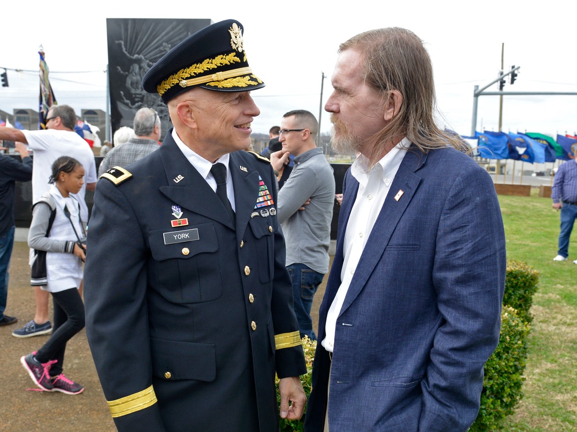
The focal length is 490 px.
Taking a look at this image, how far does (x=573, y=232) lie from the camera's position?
1407 centimetres

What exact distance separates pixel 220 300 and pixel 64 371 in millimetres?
3267

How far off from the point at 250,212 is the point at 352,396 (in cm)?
80

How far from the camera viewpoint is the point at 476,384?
153 centimetres

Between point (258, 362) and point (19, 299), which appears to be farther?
point (19, 299)

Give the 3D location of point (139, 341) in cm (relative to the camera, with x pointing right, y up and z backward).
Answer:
(-52, -44, -173)

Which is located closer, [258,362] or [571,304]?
[258,362]

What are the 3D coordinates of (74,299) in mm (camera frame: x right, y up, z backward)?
(-1709, -671, -3955)

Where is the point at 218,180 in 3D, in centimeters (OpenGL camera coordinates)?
(-28, 14, -199)

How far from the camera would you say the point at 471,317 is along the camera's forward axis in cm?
145

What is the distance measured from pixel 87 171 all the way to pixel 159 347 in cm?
422

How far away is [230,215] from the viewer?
6.40 ft

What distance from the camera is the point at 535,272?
5.75 metres

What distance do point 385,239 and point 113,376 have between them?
103cm

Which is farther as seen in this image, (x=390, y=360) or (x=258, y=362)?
(x=258, y=362)

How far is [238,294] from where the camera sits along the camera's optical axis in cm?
188

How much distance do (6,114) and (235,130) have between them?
42542mm

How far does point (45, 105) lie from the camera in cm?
838

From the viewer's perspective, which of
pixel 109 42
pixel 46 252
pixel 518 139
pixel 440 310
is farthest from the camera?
pixel 518 139

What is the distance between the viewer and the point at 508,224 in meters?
15.6

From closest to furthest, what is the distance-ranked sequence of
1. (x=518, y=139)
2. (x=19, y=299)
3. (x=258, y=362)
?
(x=258, y=362) < (x=19, y=299) < (x=518, y=139)

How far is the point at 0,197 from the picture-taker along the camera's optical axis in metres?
5.23

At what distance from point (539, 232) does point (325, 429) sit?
13.8 metres
